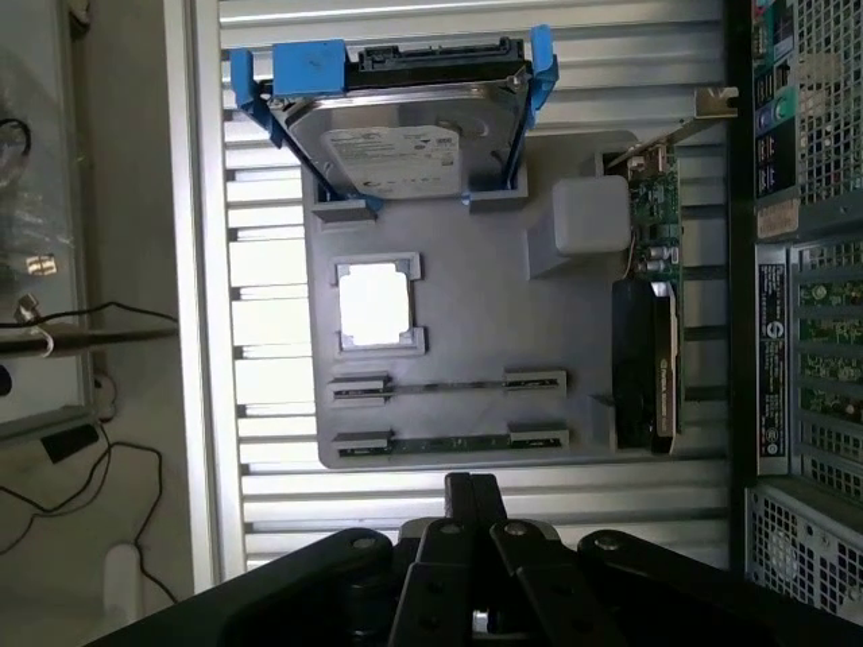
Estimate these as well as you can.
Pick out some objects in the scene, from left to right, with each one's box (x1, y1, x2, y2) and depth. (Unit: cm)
- clear plastic bag: [0, 47, 73, 292], 108.2 cm
- blue drive bracket: [229, 40, 383, 212], 19.0 cm
- silver hard drive: [280, 73, 527, 199], 23.8 cm
- gray plastic tray: [306, 133, 646, 469], 34.1 cm
- blue drive bracket: [504, 24, 560, 190], 18.7 cm
- black graphics card: [612, 279, 678, 454], 27.4 cm

